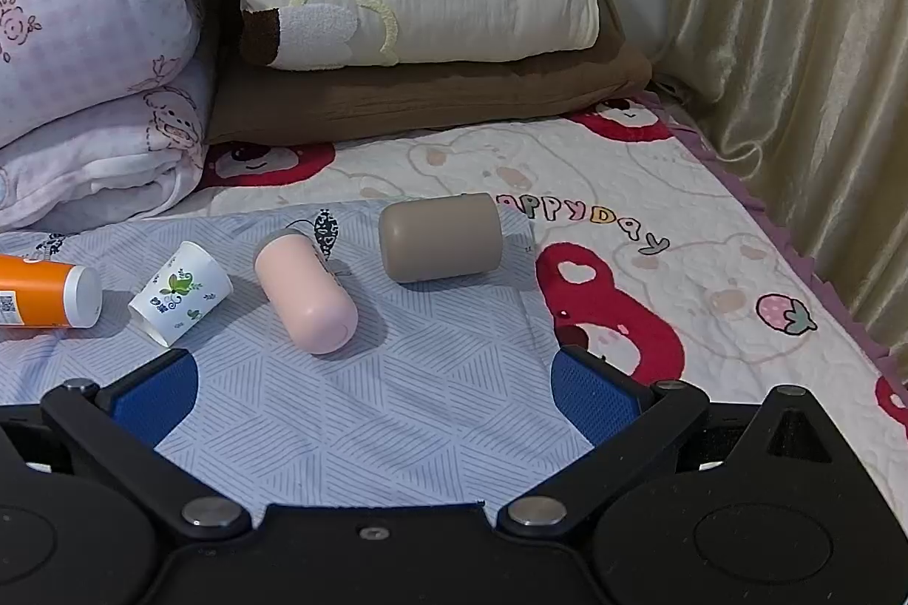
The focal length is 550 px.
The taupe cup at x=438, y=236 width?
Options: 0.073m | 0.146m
0.073m
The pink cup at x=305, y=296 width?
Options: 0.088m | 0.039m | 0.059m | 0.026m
0.059m
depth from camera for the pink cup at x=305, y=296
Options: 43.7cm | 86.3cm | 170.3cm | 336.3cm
43.7cm
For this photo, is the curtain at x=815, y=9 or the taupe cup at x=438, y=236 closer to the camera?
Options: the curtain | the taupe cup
the taupe cup
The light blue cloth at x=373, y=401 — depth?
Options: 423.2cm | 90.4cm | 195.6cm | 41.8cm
41.8cm
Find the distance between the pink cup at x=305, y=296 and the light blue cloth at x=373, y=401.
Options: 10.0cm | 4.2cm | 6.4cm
10.0cm
